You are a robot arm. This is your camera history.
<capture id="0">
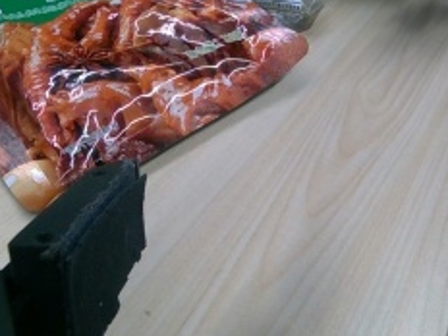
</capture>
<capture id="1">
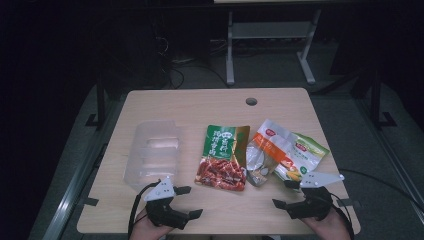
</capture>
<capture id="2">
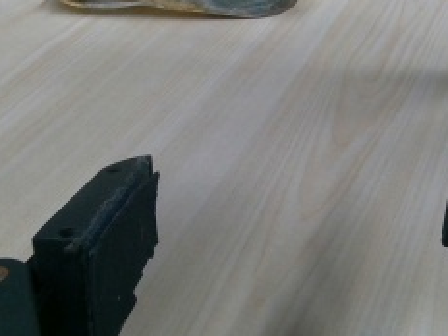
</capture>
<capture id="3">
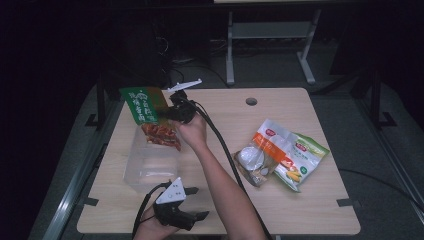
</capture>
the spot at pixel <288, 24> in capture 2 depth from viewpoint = 246 millimeters
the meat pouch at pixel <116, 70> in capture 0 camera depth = 198 millimeters
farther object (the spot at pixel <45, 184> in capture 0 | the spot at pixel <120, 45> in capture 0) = the spot at pixel <120, 45> in capture 0
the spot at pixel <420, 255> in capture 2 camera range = 160 millimeters
